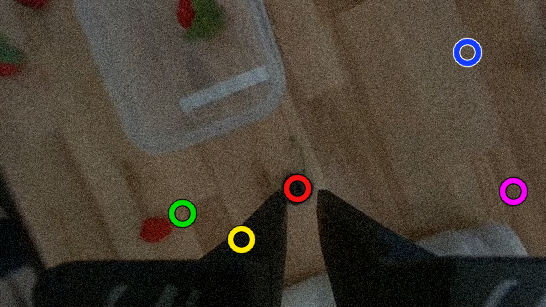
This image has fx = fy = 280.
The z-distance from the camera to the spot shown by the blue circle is 7.8 inches.
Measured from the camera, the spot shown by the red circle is 8.8 inches away.
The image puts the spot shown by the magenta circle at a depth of 8.1 inches.
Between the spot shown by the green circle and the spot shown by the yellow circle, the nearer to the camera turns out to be the spot shown by the yellow circle.
